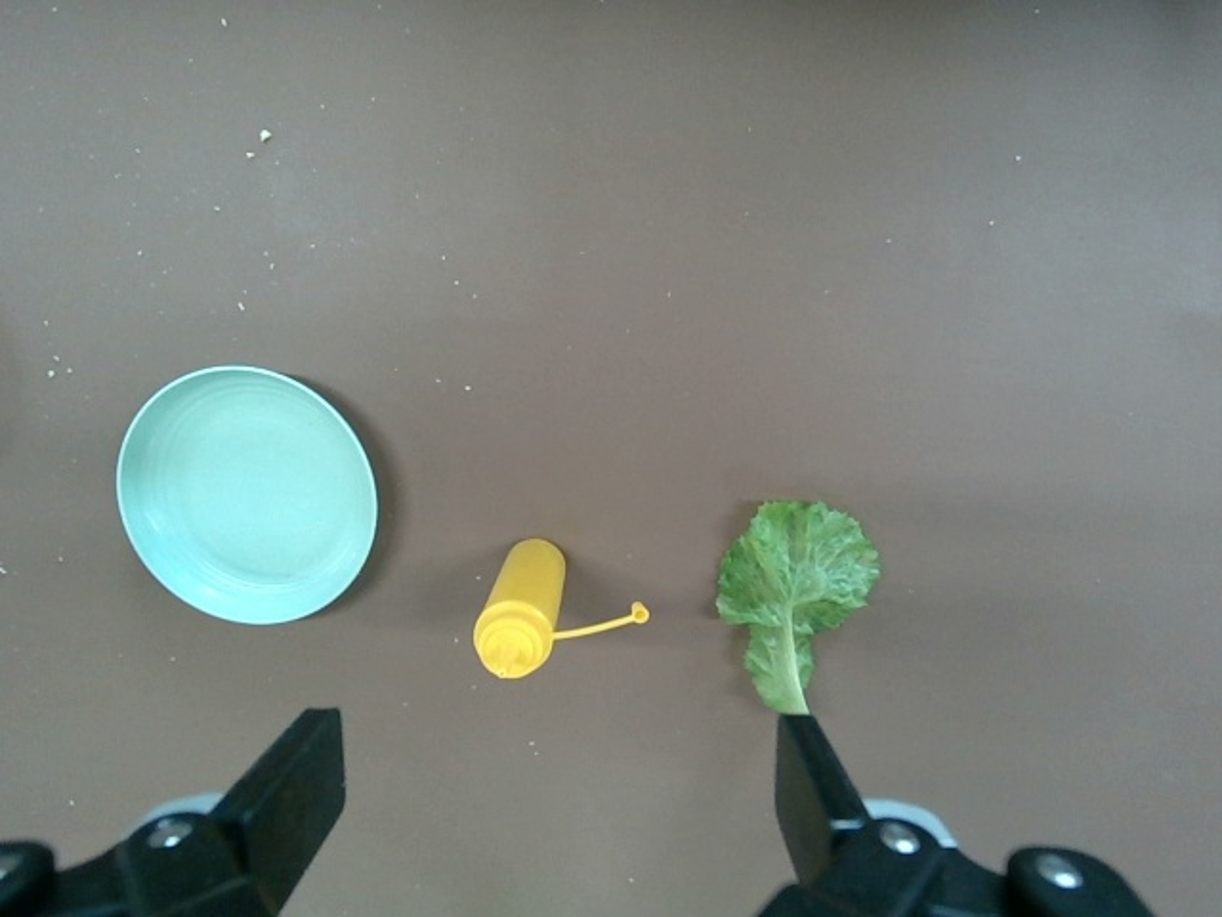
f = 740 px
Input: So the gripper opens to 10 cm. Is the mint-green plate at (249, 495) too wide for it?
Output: Yes
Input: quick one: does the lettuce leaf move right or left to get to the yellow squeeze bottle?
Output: Left
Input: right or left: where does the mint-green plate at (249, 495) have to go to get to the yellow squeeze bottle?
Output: Right
